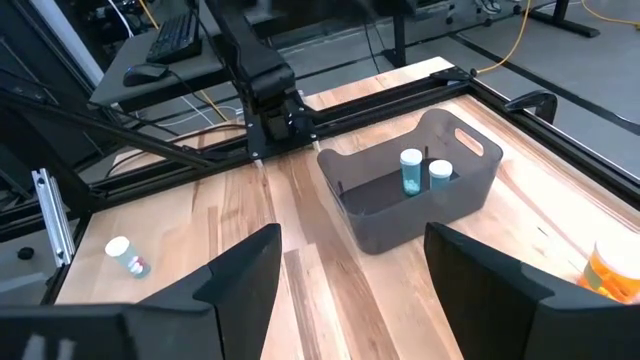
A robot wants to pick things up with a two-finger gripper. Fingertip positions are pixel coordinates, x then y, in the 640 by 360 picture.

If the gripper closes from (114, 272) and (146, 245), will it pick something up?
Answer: Yes

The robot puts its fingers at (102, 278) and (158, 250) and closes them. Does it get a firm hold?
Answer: Yes

